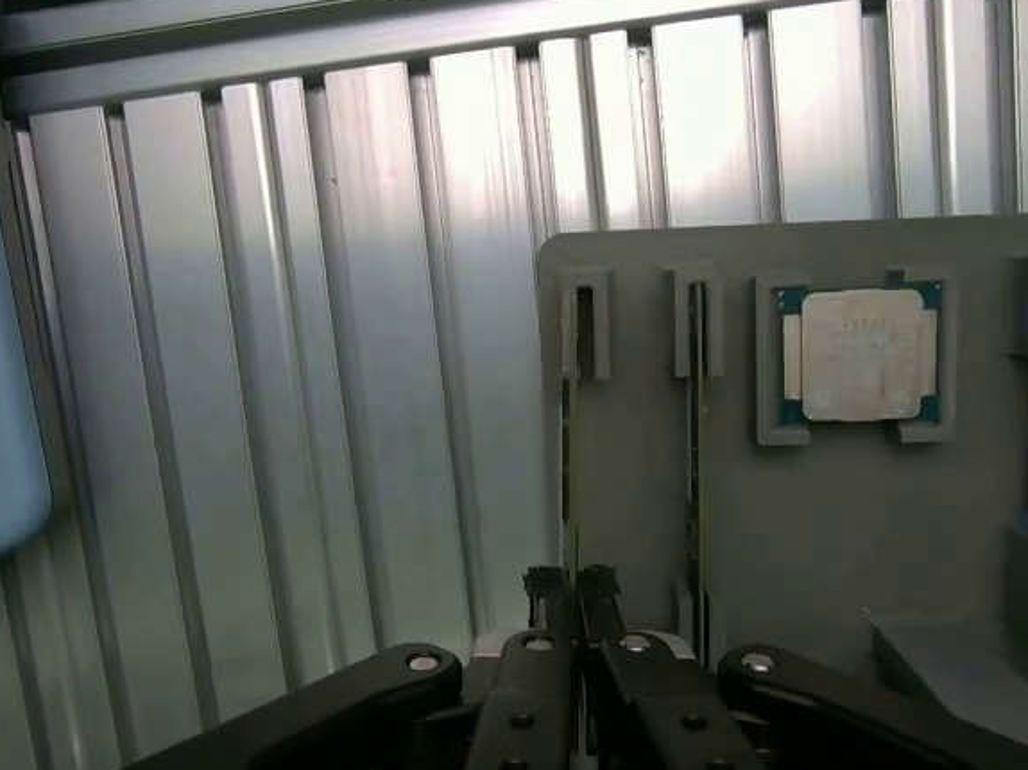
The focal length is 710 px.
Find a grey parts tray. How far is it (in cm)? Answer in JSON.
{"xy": [831, 523], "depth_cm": 24.9}
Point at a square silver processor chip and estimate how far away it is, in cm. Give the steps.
Pixel: (862, 335)
Opposite edges: (866, 290), (866, 419)
Size in pixels = 419 - 290 = 129 px
Physical size ≈ 4.2 cm
Depth = focal length · physical size / size in pixels = 710 · 4.2 / 129 = 23.1 cm
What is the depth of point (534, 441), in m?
0.262
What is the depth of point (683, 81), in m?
0.247
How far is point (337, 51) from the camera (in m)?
0.258
